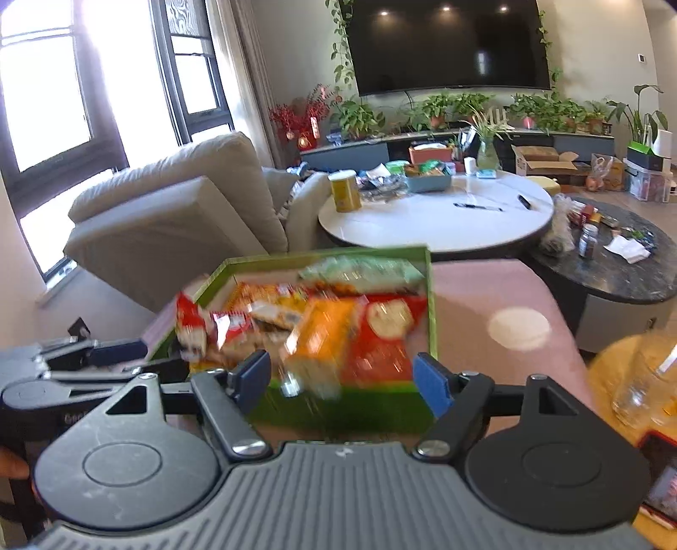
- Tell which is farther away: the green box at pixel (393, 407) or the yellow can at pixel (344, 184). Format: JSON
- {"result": "yellow can"}
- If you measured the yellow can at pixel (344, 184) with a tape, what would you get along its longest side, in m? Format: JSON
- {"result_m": 0.133}
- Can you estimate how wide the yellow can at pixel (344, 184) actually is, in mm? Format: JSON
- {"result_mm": 81}
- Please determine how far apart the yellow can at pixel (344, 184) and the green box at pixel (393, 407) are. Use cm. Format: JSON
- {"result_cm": 83.1}
